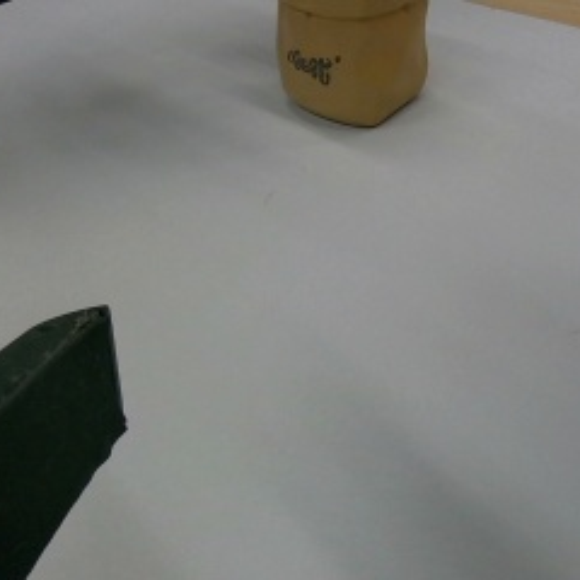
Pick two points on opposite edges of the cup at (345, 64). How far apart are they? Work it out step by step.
True size ≈ 8.0 cm
Edge pixels: (279, 64), (426, 64)
Size in pixels = 426 - 279 = 147 px
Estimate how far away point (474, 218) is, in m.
0.227
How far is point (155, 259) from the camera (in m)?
0.232
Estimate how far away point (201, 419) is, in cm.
17.5
